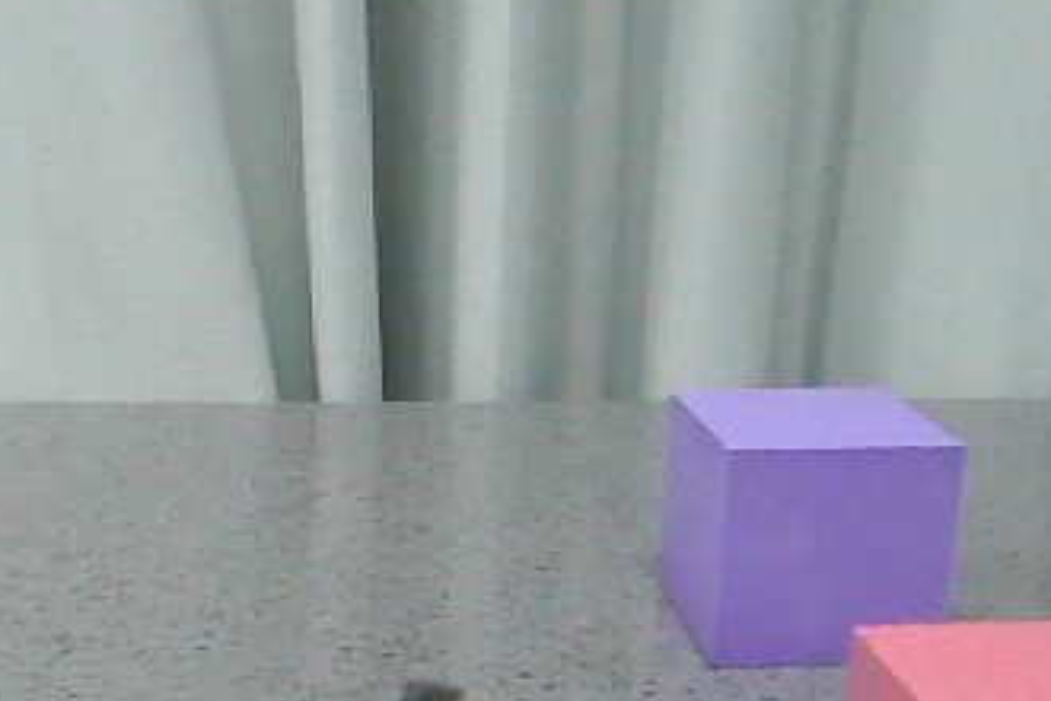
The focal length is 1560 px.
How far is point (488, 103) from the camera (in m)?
0.641
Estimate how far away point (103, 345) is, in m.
0.659
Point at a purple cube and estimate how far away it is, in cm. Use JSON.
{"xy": [810, 498], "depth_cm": 39.3}
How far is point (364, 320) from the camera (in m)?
0.666
